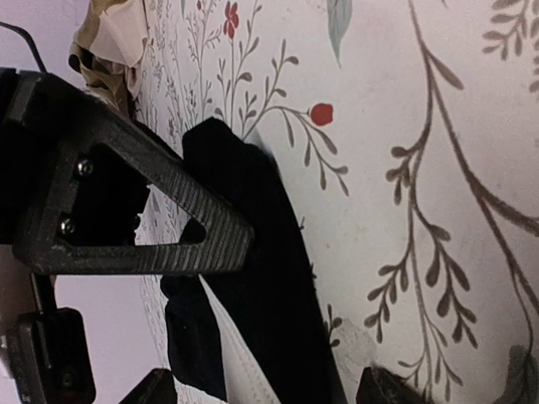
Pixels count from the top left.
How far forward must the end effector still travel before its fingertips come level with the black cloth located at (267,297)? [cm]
1.9
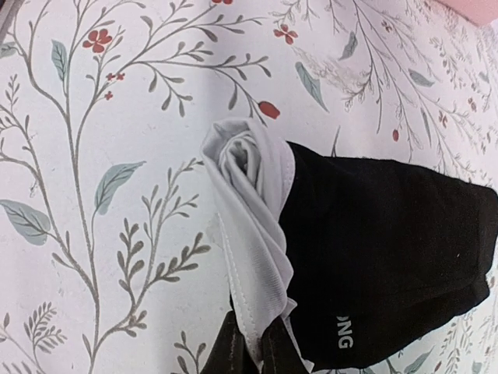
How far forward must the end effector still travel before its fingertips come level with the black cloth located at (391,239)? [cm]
2.6
